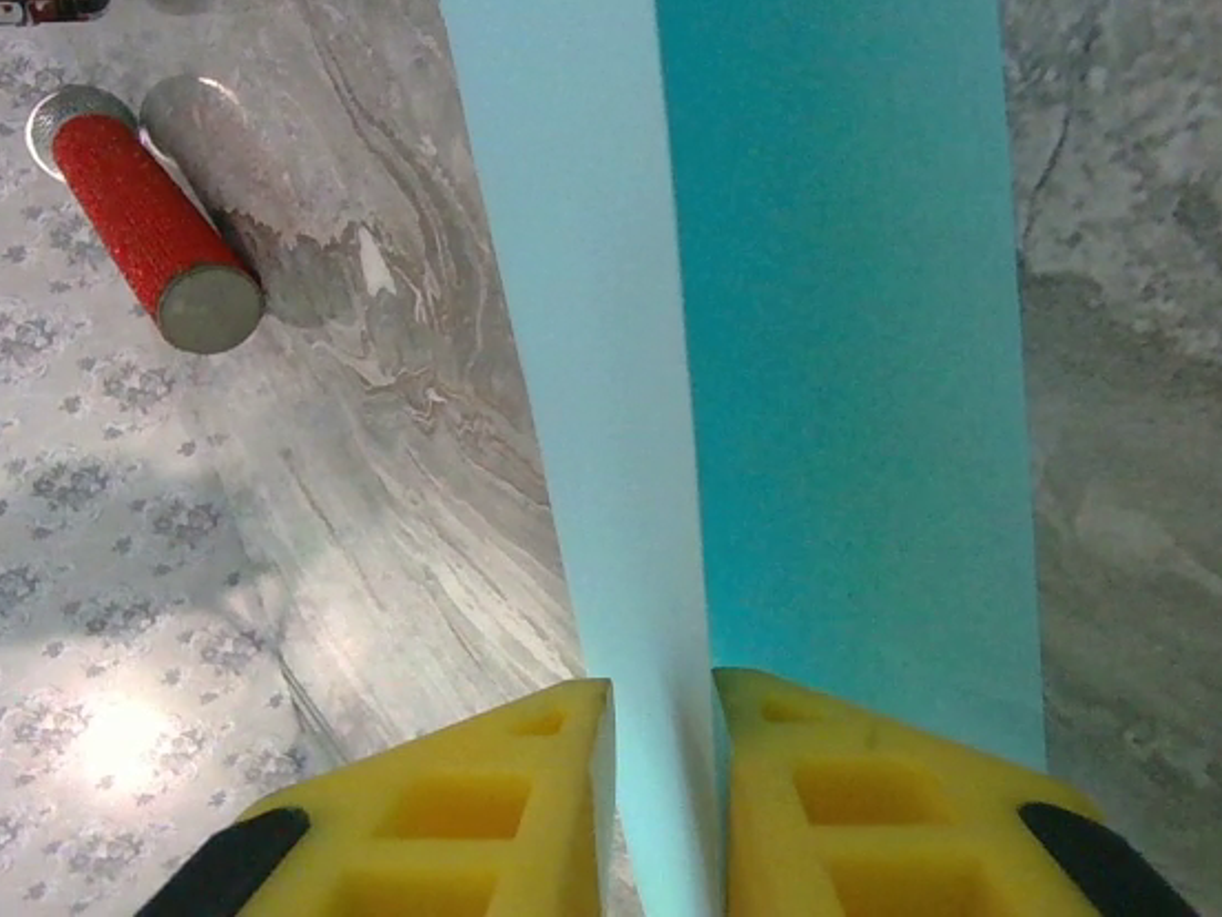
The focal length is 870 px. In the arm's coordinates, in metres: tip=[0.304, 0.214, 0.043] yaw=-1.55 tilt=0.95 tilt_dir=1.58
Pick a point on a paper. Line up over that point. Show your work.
Paper: pixel (829, 253)
Spot straight below the gripper: (844, 612)
Gap right in the picture ≈ -0.006 m
Gap up in the picture ≈ 0.044 m
Picture right, in the arm's axes = (cos(yaw), sin(yaw)) = (cos(-1.55), sin(-1.55)) = (0.021, -1.000)
Picture up, in the arm's axes = (-sin(yaw), cos(yaw)) = (1.000, 0.021)
Move = gap right × picture right + gap up × picture up = -0.006 × (0.021, -1.000) + 0.044 × (1.000, 0.021) = (0.044, 0.007) m
Target = tip + move = (0.304, 0.214) + (0.044, 0.007) = (0.348, 0.221) m
Distance to move = √(0.044² + 0.007²) = 0.045 m
Lined up before moving (within 0.02 m)? 0.045 ≥ 0.02, so no
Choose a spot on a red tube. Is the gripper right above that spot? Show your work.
Red tube: pixel (153, 242)
Spot straight below the gripper: (844, 612)
Gap right in the picture ≈ -0.320 m
Gap up in the picture ≈ -0.014 m (measured parallel to the ground, though from here the point appears above the landing spot)
Picture right, in the arm's axes = (cos(yaw), sin(yaw)) = (cos(-1.55), sin(-1.55)) = (0.021, -1.000)
Picture up, in the arm's axes = (-sin(yaw), cos(yaw)) = (1.000, 0.021)
Move = gap right × picture right + gap up × picture up = -0.320 × (0.021, -1.000) + (-0.014) × (1.000, 0.021) = (-0.021, 0.320) m
Target = tip + move = (0.304, 0.214) + (-0.021, 0.320) = (0.283, 0.534) m
Distance to move = √((-0.021)² + 0.320²) = 0.321 m
Lined up (within 0.02 m)? 0.321 ≥ 0.02, so no
